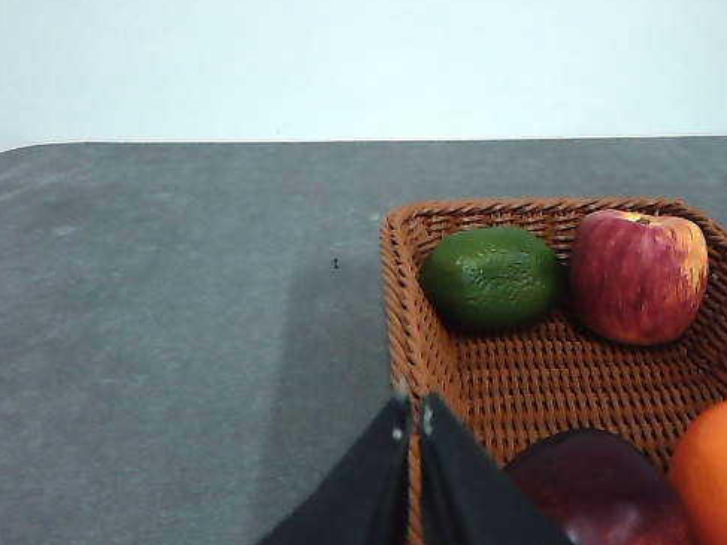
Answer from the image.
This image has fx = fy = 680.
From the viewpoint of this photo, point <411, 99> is 728 mm away.
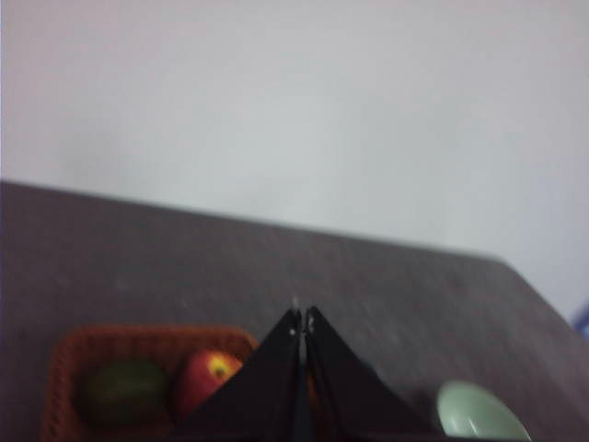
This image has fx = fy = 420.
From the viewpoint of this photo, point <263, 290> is 653 mm away.
